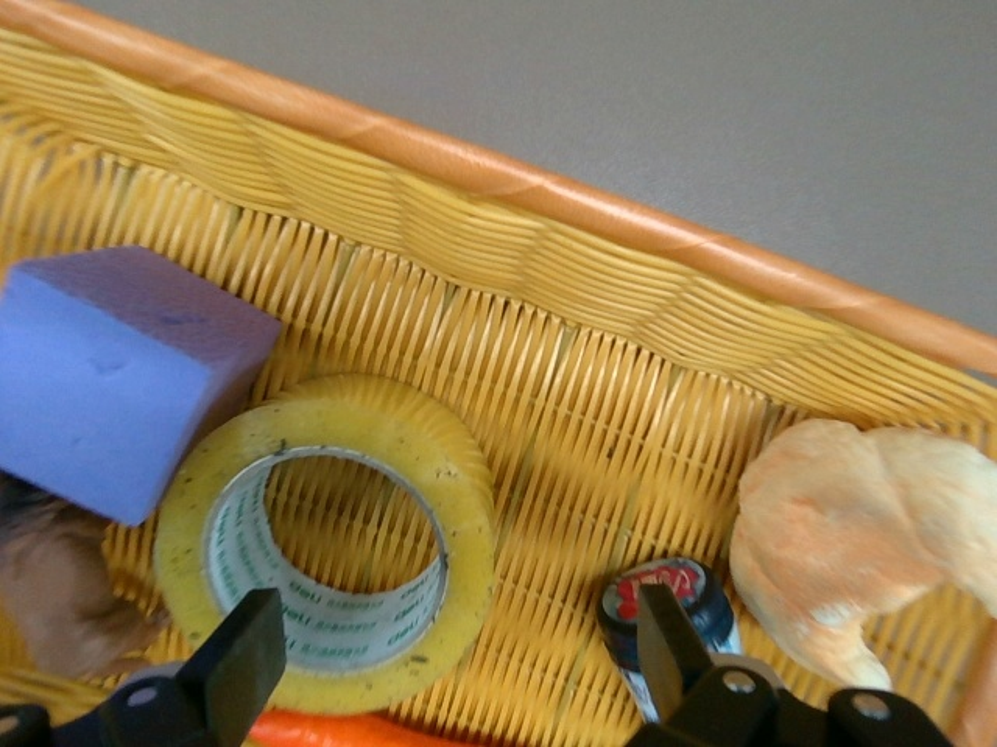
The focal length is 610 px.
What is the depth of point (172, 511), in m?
0.19
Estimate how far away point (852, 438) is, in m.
0.18
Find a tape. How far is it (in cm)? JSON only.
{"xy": [365, 652], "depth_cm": 20.5}
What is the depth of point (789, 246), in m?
0.23
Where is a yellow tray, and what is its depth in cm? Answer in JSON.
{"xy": [620, 349], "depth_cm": 22.8}
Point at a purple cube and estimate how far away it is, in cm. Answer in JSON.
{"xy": [130, 357], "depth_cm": 16.7}
